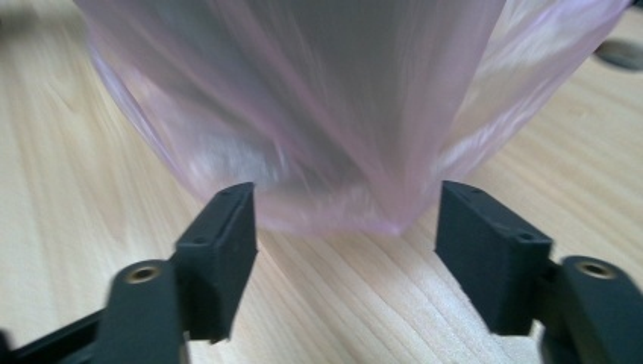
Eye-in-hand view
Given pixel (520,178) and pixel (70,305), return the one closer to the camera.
pixel (70,305)
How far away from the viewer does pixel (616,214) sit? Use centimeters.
18.4
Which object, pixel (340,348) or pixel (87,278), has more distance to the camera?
pixel (87,278)
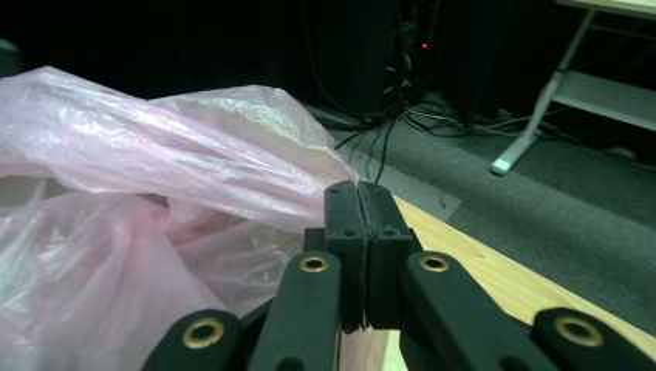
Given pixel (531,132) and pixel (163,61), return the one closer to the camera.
pixel (163,61)
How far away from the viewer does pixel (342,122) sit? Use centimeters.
173.8
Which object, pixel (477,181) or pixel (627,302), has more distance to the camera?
pixel (477,181)
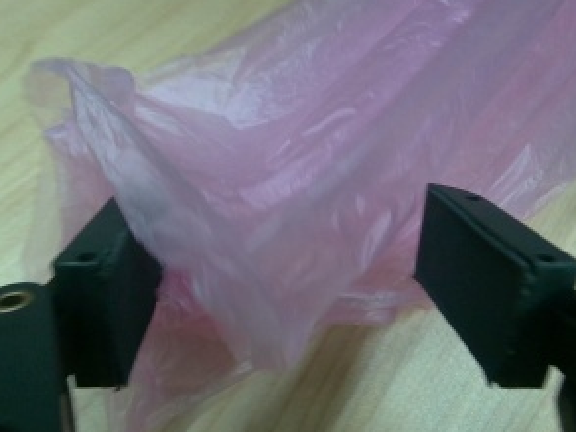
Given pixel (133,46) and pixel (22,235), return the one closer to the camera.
pixel (22,235)
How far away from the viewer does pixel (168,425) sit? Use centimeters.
10.8
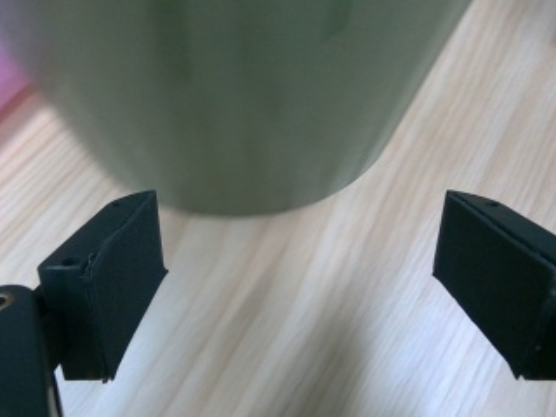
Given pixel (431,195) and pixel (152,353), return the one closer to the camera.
pixel (152,353)
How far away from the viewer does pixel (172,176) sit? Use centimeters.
13.4
